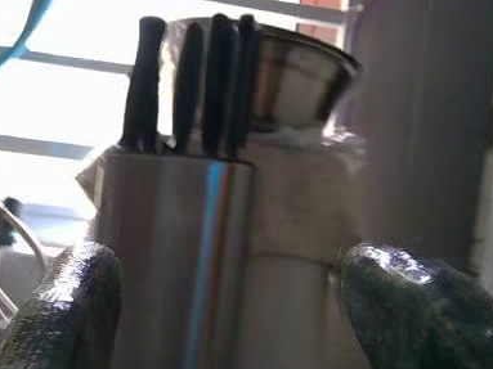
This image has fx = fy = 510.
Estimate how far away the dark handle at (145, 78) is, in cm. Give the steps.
Actual span ≈ 9.2 cm
Endpoints: (137, 149), (153, 17)
Span in pixels = sqrt((153 - 137)^2 + (149 - 17)^2) = 133 px
Distance = focal length * actual span / span in pixels = 510 * 9.2 / 133 = 35.3 cm
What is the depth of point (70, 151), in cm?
60.7
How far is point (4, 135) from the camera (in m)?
0.59
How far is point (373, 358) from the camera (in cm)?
8.7
